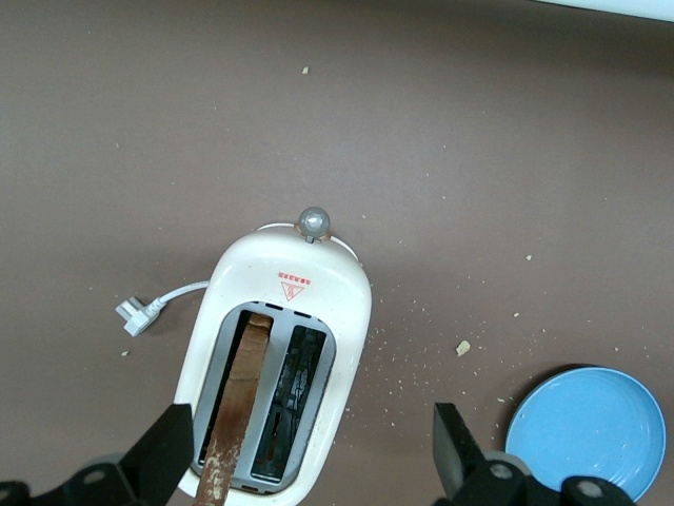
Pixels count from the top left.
In the wrist camera image, the vertical offset of the toaster at pixel (316, 286) from the gripper's pointing line is 0.029 m up.
Along the gripper's pointing direction, the toaster at pixel (316, 286) lies ahead of the fingertips by 0.137 m.
